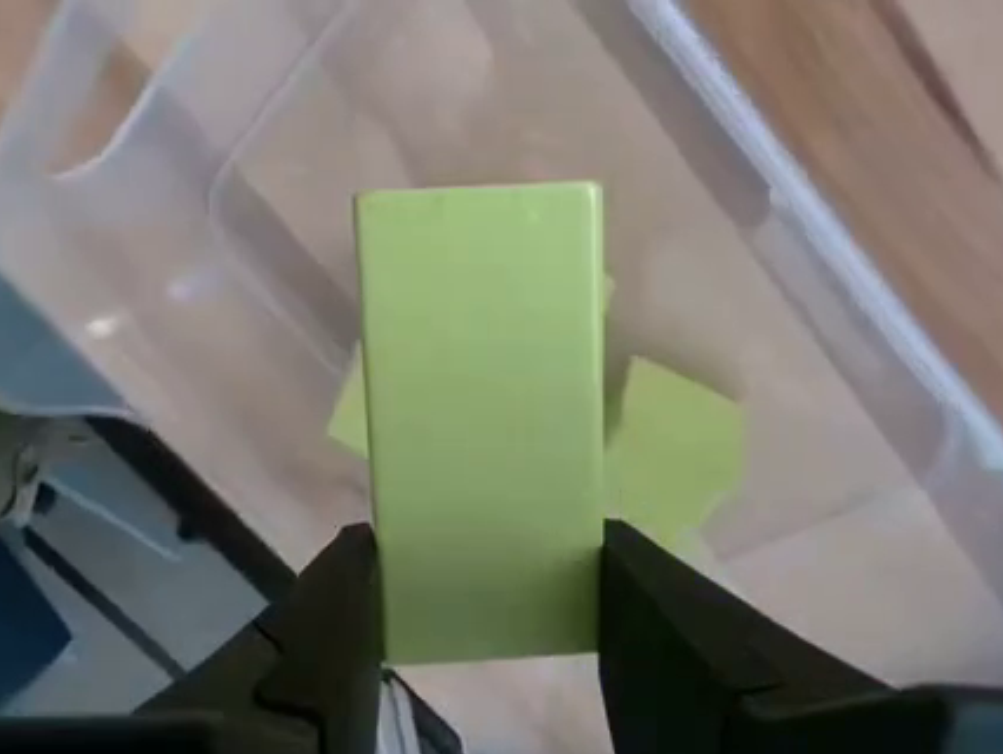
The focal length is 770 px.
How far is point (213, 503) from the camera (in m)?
0.272
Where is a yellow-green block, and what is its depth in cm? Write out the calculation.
Location: (479, 258)
Edges: (477, 189), (498, 656)
Apparent span = sqrt((498 - 477)**2 + (656 - 189)**2) = 467 px
True span ~ 5.9 cm
Distance from the camera = focal length * true span / apparent span = 770 * 5.9 / 467 = 9.7 cm
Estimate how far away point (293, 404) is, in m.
0.237
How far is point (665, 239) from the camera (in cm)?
17.6
